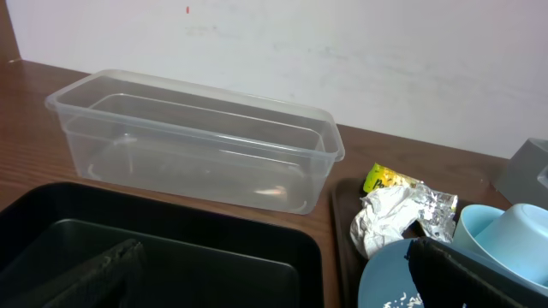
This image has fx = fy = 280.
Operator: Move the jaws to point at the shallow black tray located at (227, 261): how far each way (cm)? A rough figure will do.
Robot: Left 5 cm, down 14 cm
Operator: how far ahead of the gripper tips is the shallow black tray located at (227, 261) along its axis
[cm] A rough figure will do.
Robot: 13 cm
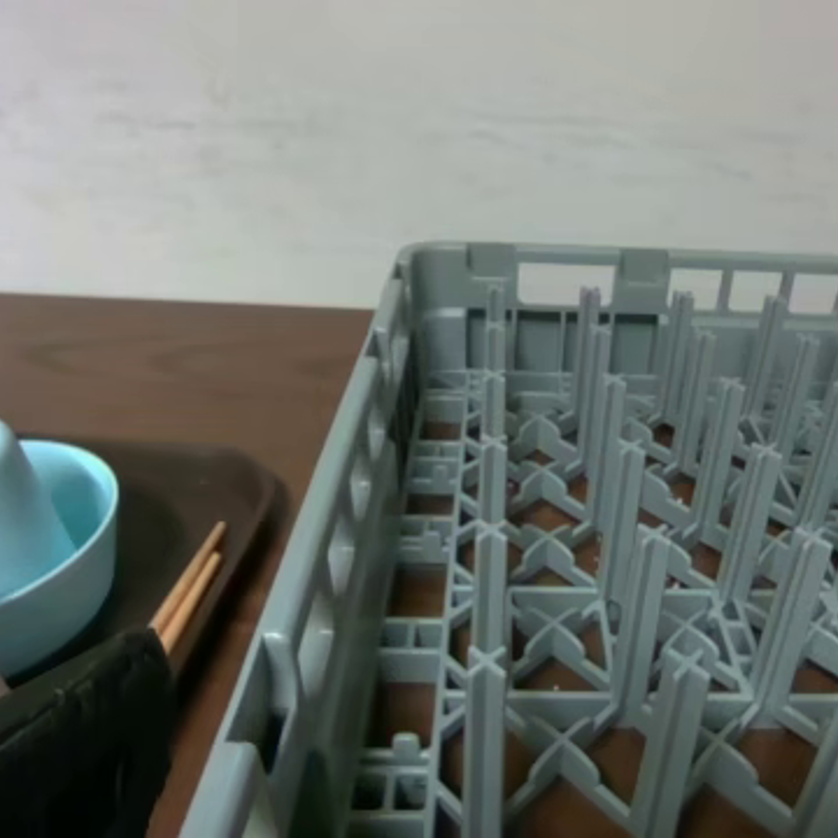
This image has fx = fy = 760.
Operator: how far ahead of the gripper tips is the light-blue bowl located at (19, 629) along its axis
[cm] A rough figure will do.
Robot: 14 cm
